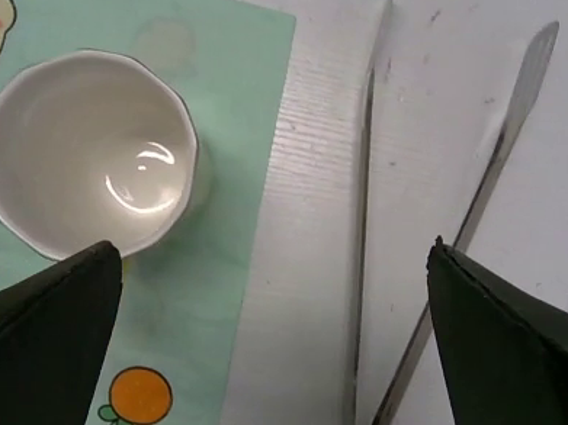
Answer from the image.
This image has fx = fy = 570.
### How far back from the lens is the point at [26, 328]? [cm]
10.0 cm

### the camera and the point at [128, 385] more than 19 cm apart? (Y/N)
Y

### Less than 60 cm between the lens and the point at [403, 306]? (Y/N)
Y

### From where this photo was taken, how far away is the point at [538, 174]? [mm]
335 mm

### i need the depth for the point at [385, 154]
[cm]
33.2 cm

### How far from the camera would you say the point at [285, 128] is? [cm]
33.1 cm

